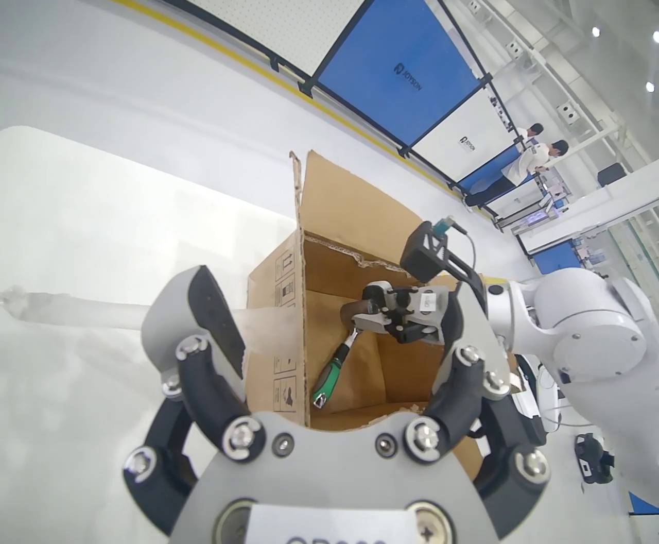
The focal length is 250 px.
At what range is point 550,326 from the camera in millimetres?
229

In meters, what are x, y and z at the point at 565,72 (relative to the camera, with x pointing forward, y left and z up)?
(4.472, -4.730, 4.145)

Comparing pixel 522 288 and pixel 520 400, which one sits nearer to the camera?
pixel 522 288

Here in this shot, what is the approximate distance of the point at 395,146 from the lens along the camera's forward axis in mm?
2997

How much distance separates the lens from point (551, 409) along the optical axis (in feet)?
5.481

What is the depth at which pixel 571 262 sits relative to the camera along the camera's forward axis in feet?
17.468

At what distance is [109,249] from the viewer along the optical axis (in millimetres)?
305

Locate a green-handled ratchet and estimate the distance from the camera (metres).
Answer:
(335, 369), 0.429 metres

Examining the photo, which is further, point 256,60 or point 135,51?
point 256,60

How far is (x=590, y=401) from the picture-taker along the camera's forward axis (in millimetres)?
223

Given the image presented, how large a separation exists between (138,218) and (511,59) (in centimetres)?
677.9

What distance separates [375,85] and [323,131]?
0.724 meters

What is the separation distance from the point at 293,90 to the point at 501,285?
2.380 metres

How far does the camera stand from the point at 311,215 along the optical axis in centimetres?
33.1

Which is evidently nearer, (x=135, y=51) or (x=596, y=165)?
(x=135, y=51)

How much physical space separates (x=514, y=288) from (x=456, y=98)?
304.4 cm

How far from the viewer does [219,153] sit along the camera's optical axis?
1271 mm

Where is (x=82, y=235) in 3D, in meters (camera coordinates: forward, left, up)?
(0.291, 0.319, 0.047)
